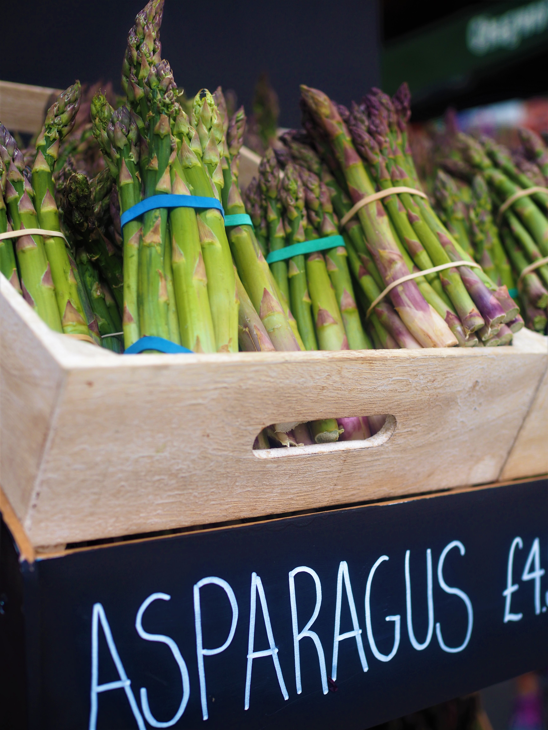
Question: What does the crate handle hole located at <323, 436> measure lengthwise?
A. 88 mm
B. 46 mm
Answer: A

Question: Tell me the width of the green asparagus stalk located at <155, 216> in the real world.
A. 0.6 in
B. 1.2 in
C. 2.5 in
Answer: A

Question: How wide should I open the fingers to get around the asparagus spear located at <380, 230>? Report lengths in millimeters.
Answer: 18 mm

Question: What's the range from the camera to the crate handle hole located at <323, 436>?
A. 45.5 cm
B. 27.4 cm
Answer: A

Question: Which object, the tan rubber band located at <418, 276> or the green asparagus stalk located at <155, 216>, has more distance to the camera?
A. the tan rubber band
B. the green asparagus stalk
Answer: A

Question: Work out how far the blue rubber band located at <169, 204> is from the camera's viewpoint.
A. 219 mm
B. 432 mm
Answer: B

